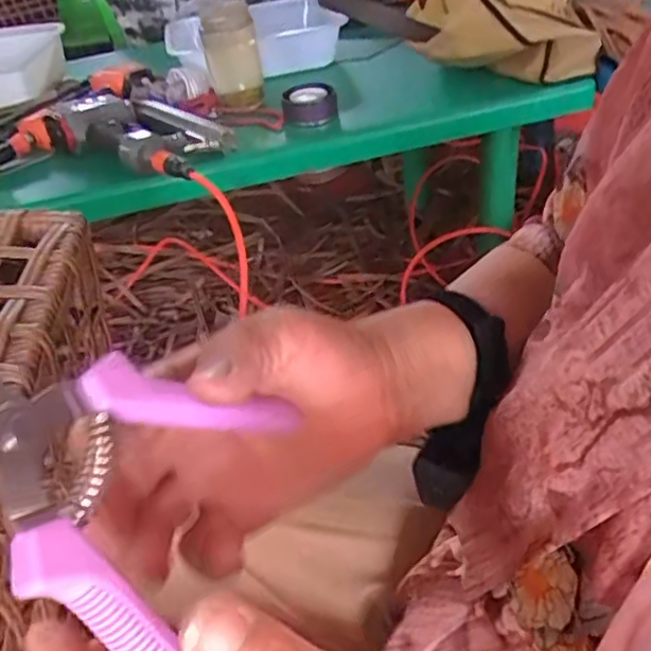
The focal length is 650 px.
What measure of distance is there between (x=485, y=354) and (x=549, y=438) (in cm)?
8.6

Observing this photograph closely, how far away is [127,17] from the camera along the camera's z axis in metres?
2.244

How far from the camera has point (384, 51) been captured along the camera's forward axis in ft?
4.009

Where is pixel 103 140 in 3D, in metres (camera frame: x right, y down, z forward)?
(-0.342, -0.285, 1.008)

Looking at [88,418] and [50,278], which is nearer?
[88,418]

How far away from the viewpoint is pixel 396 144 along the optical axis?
3.155 ft

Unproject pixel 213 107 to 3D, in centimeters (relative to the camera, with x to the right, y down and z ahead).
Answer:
(-18.5, -36.1, 108.4)

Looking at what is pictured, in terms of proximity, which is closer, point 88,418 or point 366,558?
point 88,418

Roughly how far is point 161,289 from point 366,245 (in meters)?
0.511

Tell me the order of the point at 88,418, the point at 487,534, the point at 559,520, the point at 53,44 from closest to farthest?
the point at 88,418 → the point at 559,520 → the point at 487,534 → the point at 53,44

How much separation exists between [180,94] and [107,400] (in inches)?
40.15

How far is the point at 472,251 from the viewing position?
60.39 inches

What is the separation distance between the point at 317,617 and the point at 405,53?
1.021 metres

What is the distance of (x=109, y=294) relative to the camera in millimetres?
1535

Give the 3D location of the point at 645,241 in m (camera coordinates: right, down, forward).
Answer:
(0.120, -0.032, 0.245)

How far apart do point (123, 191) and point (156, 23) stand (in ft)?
5.790

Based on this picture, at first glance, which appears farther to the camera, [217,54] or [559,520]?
[217,54]

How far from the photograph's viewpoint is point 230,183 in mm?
922

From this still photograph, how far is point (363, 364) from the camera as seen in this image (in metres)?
0.277

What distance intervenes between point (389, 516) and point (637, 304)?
11.41 inches

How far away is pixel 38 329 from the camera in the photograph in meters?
0.414

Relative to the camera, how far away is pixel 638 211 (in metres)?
0.242

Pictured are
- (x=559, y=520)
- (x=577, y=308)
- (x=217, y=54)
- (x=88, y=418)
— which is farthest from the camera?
(x=217, y=54)
